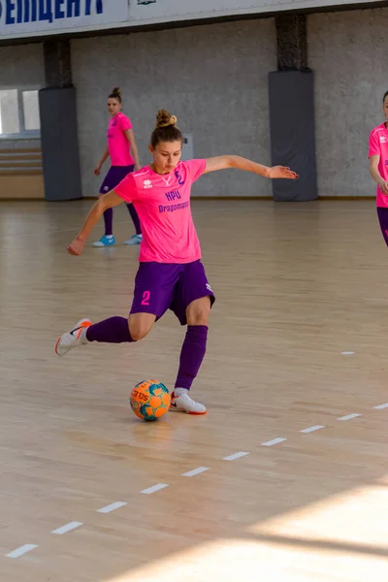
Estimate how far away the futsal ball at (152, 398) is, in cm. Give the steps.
Edge pixels: (150, 379), (150, 421)
True size ≈ 20.7 cm
Size in the image = 421 - 379 = 42 px
Focal length ≈ 1580 px
Distance = focal length · true size / size in the image = 1580 · 20.7 / 42 = 778.7 cm
